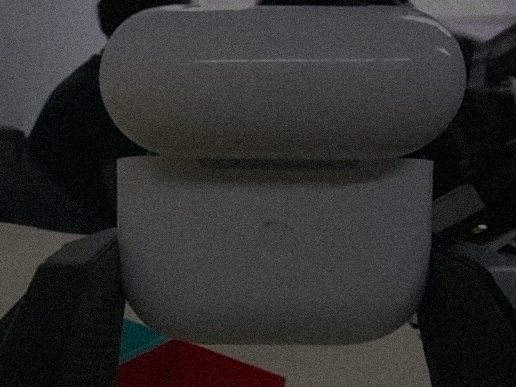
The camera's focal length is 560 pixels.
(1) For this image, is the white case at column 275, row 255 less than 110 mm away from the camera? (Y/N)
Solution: Y
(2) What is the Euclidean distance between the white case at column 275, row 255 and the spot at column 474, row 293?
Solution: about 29 mm
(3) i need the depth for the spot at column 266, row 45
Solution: about 77 mm
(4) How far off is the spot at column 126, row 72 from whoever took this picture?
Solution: about 77 mm
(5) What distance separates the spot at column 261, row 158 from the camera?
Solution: about 87 mm
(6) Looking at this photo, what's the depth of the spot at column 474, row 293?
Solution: about 77 mm
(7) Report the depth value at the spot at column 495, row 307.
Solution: about 71 mm
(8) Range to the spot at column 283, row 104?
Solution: about 76 mm
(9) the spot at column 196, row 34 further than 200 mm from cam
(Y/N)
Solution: N
